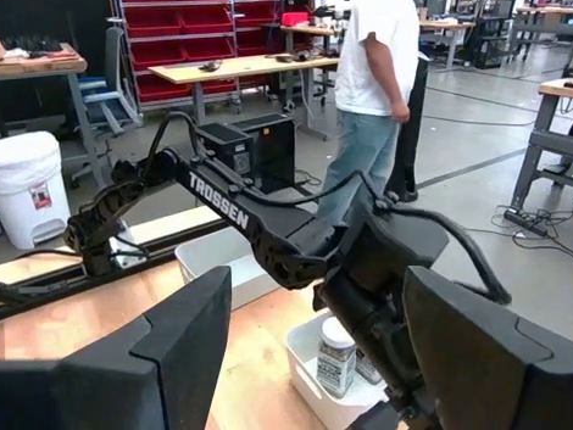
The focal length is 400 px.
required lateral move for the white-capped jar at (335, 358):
Right
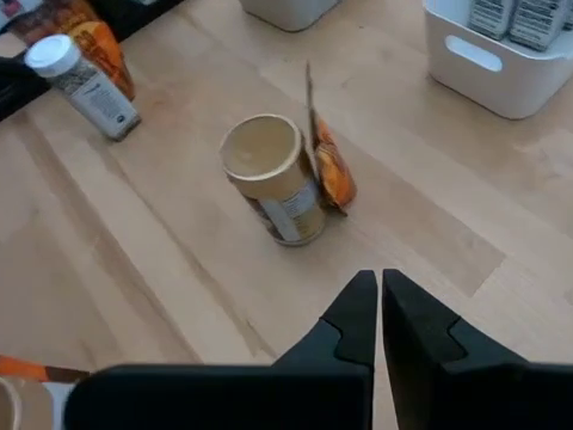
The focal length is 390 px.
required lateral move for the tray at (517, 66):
Right
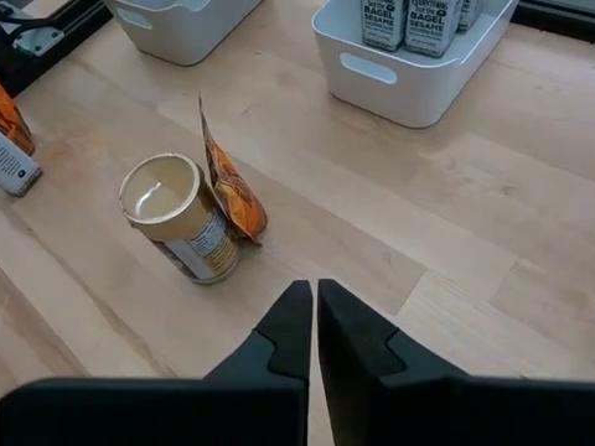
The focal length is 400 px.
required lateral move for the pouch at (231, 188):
Left
